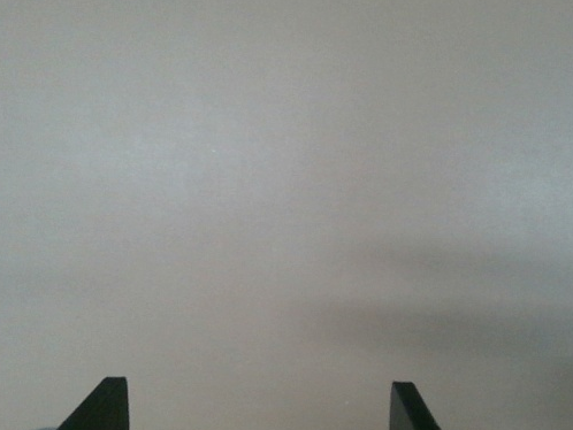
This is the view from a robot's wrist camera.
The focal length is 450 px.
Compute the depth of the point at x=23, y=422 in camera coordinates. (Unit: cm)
Around 55.4 centimeters.
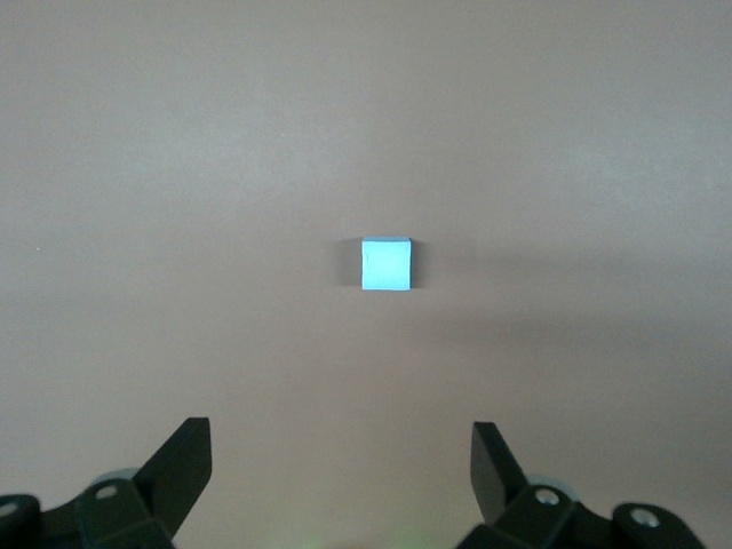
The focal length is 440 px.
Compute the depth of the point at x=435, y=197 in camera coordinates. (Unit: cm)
Around 58.7 centimeters.
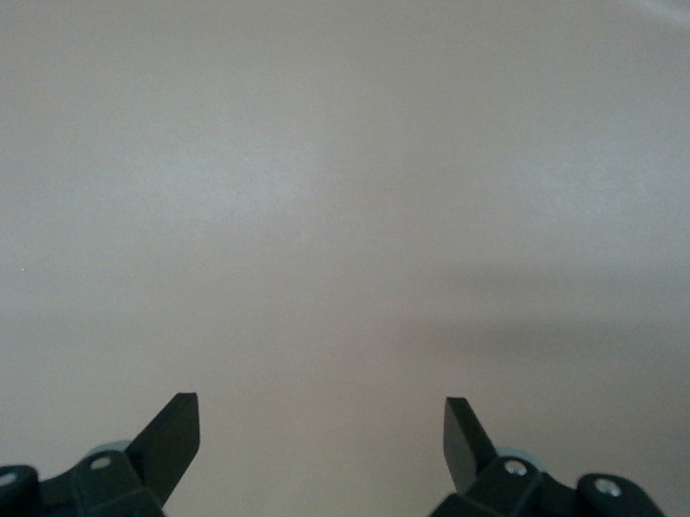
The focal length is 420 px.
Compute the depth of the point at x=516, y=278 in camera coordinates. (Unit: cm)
Around 59.5 centimeters.
